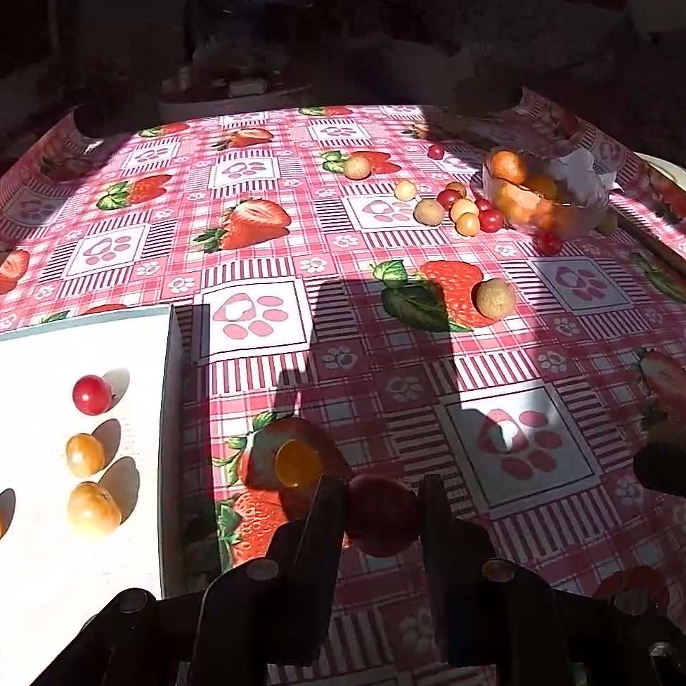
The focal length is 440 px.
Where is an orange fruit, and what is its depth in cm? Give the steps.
Pixel: (299, 464)
Edges: (299, 440), (299, 489)
Size in pixels = 489 − 440 = 49 px
Real size ≈ 2.1 cm
Distance from the camera = focal length × real size / size in pixels = 440 × 2.1 / 49 = 18.9 cm
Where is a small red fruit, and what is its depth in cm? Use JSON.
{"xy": [383, 516], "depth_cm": 10.9}
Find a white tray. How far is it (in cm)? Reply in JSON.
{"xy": [48, 571], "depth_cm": 13.8}
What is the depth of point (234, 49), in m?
1.494
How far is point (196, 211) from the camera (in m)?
0.348
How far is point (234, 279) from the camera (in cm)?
27.9
